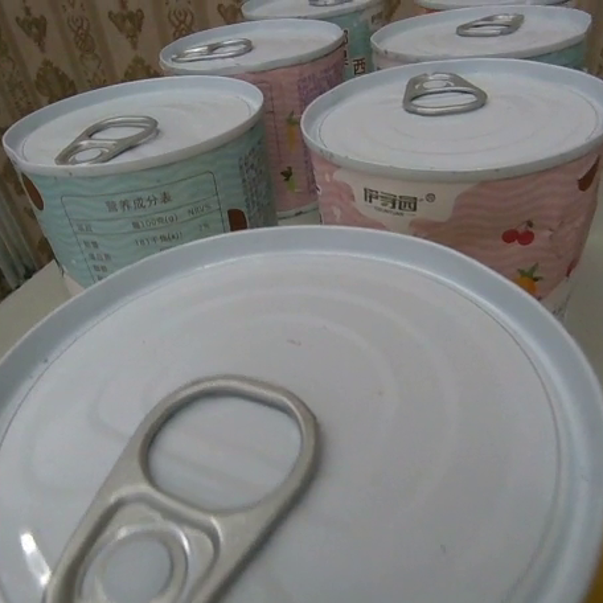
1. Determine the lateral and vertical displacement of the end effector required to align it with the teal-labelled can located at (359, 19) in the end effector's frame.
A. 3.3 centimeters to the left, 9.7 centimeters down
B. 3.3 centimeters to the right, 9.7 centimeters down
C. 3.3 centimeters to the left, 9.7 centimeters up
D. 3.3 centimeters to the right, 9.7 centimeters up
D
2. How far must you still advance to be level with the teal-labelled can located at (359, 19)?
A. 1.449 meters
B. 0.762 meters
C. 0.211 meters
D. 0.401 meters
C
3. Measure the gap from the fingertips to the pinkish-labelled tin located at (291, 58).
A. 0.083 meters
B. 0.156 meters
B
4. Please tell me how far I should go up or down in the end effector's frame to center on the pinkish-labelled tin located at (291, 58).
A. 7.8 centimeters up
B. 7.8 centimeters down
A
